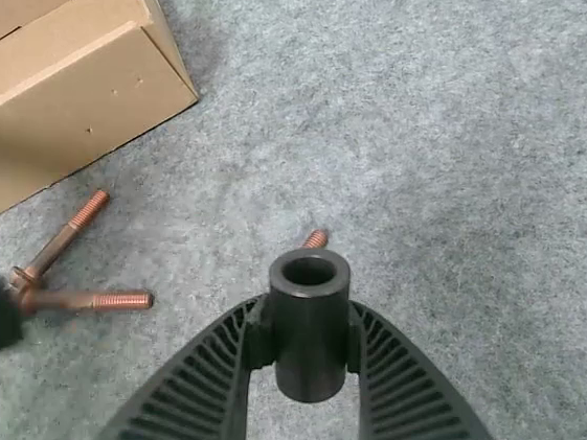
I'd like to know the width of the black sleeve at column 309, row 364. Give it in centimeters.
Something like 2.5 cm.
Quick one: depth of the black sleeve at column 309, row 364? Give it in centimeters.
It's roughly 12.0 cm from the lens.
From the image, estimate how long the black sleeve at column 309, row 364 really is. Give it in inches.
1.6 in.
